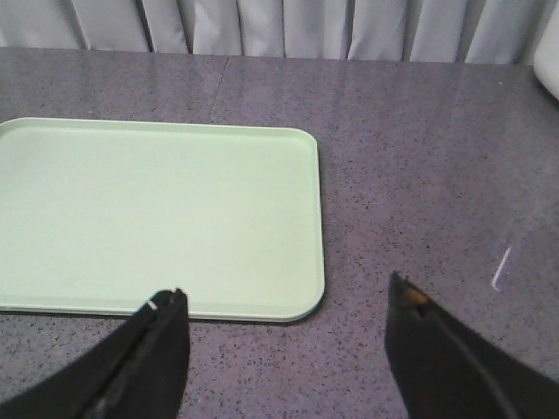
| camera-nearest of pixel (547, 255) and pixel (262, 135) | pixel (547, 255) |
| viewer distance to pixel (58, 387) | 71 mm |
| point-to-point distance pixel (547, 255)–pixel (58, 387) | 418 mm |
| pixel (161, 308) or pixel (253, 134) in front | pixel (161, 308) |
